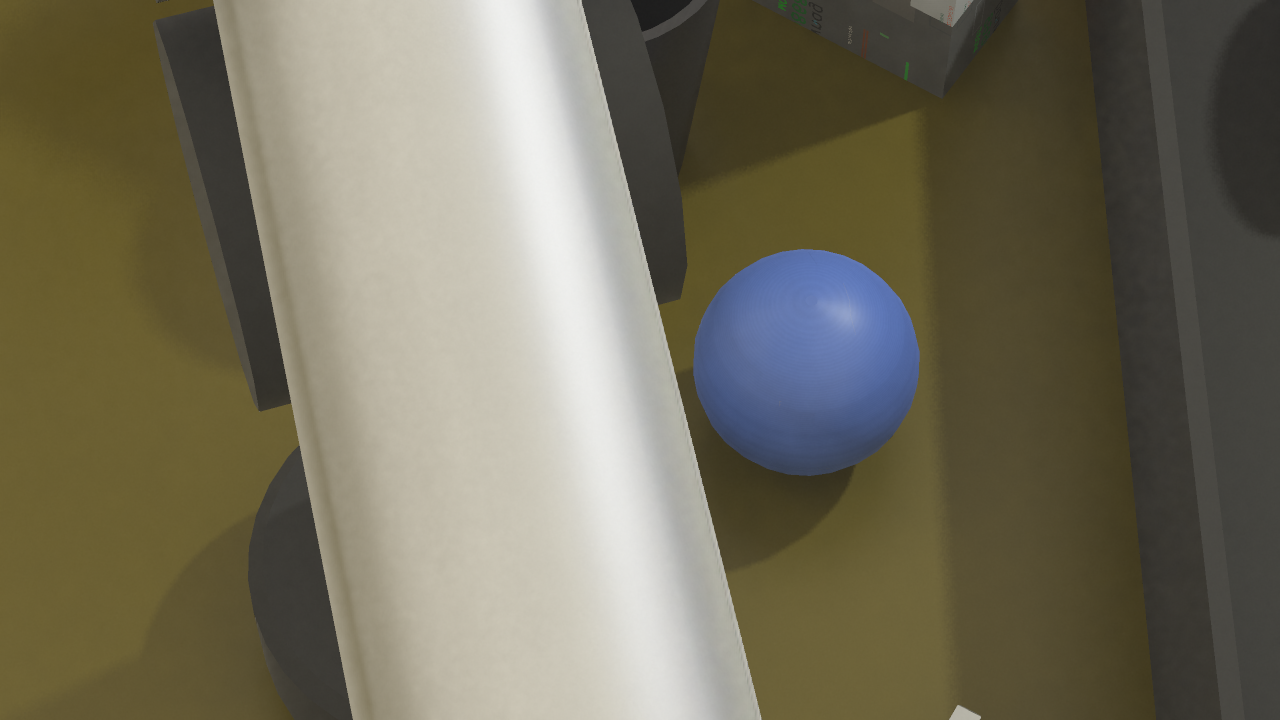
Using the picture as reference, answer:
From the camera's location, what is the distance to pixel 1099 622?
0.735m

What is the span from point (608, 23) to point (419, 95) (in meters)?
0.096

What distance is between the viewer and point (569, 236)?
0.450 m

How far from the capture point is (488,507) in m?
0.427

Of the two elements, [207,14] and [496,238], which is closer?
[496,238]

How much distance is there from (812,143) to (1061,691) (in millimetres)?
175

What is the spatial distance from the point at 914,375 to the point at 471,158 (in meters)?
0.300

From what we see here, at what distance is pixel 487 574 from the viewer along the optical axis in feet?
1.390

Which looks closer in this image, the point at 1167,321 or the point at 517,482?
the point at 517,482

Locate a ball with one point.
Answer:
(806,362)

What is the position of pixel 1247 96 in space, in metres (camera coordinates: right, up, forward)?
(0.168, 0.073, 0.818)

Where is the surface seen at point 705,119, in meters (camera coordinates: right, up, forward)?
(0.018, 0.067, 0.818)

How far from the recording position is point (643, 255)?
473 millimetres

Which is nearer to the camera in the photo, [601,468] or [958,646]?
[601,468]

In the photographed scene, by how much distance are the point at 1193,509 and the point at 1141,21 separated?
0.139 meters

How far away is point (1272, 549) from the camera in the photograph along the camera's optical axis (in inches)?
29.23

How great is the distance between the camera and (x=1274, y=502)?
750 mm

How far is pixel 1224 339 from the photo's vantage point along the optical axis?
0.776 meters
